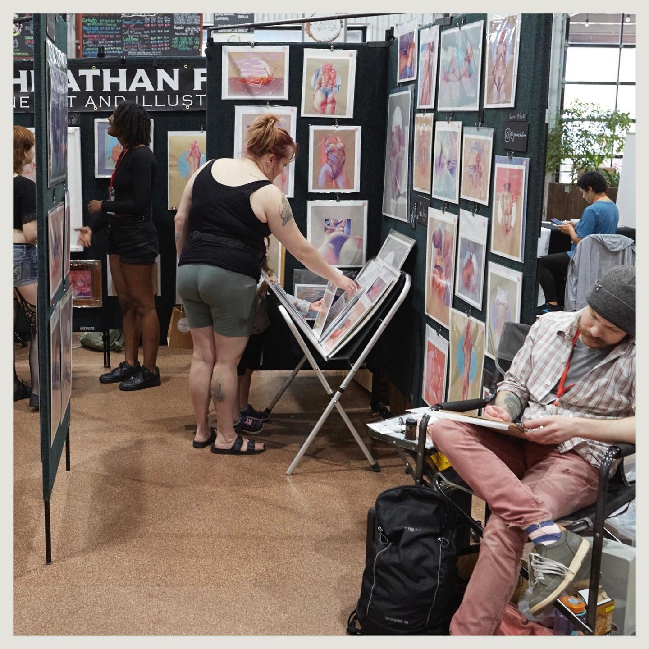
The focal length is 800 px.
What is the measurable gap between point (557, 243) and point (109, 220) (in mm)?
3029

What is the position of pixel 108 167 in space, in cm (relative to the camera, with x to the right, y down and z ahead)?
(-149, -108, 552)

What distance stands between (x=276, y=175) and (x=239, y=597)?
1.96 m

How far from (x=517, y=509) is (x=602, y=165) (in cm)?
663

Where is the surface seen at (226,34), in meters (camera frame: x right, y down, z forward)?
(-1.10, -3.24, 8.92)

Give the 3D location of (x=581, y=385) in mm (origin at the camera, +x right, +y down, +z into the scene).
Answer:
(777, 183, 2412)

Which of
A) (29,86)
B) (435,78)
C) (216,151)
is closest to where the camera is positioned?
(435,78)

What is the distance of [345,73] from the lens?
4406 mm

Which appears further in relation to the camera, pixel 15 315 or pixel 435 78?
pixel 15 315

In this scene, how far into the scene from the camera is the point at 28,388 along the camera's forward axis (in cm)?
500

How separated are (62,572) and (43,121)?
158cm

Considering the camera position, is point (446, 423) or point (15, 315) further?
point (15, 315)

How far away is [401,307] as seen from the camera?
14.1 feet

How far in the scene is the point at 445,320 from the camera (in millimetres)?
3676

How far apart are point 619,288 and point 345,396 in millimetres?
3027

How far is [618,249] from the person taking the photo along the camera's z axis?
464cm

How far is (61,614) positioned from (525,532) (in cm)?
150

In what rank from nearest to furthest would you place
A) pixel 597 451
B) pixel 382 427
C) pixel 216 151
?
pixel 597 451
pixel 382 427
pixel 216 151

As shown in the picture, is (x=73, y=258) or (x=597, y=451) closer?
(x=597, y=451)

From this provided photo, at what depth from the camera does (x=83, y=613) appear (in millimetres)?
2605

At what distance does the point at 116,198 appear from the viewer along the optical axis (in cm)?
495

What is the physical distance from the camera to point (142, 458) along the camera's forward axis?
4.02 meters

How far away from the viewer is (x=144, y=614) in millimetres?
2609
